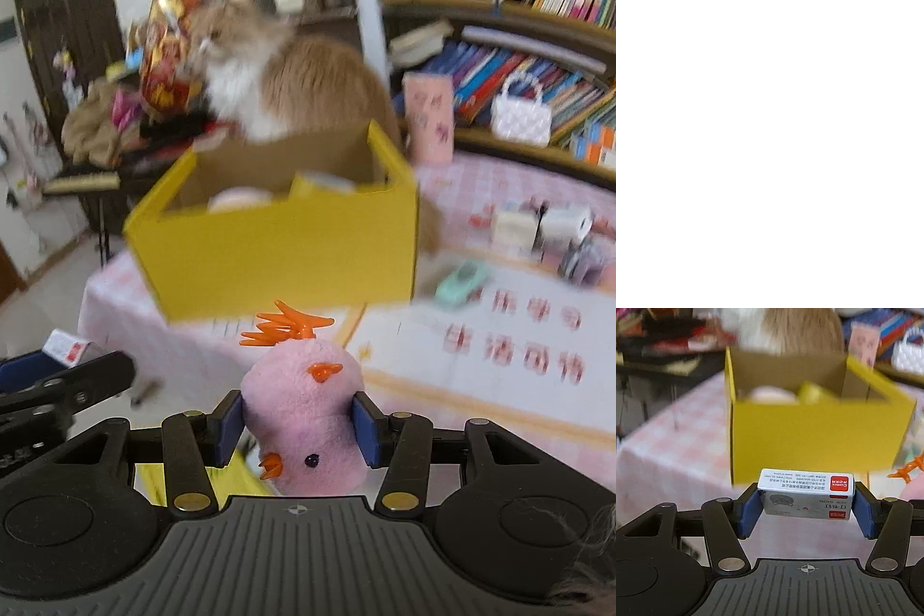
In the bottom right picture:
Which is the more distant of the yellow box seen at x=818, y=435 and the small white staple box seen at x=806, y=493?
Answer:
the yellow box
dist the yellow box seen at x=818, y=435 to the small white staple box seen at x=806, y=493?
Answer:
177 millimetres
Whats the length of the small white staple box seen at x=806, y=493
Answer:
48 millimetres
